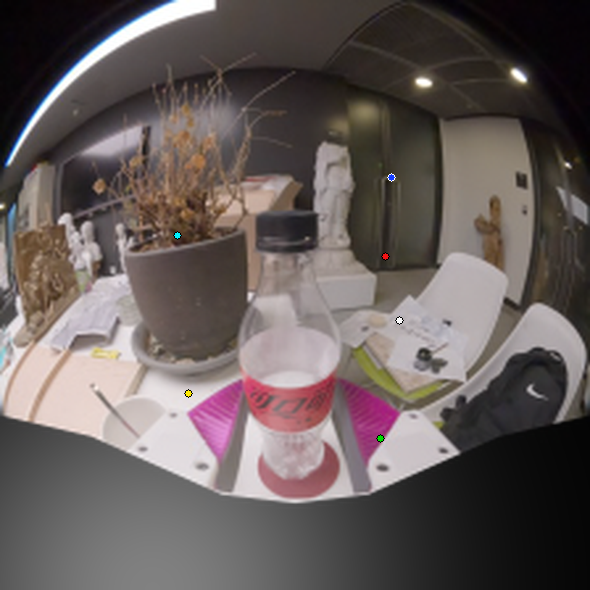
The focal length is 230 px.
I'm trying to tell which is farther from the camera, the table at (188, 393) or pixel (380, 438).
The table at (188, 393)

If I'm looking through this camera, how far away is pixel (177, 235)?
31.4 cm

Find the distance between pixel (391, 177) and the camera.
259.7 cm

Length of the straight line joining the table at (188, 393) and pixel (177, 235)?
24.1 cm

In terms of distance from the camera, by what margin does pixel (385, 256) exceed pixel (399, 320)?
208.7 cm

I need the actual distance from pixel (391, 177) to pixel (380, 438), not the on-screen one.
322.9 cm

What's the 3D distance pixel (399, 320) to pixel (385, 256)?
232.5 cm

